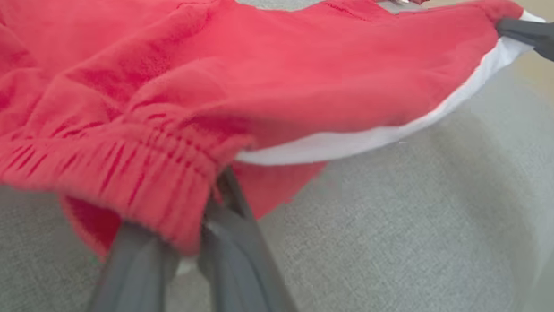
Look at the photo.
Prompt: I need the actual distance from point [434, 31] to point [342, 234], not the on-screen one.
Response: Looks like 152 millimetres.

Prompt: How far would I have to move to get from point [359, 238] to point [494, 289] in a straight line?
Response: The distance is about 89 millimetres.

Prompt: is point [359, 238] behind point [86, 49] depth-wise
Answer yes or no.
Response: yes

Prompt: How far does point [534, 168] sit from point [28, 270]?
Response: I get 397 millimetres.

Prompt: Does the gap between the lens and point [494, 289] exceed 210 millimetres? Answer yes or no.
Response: yes

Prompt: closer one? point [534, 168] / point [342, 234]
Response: Closer: point [342, 234]

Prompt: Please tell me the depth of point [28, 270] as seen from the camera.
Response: 128 millimetres, roughly.

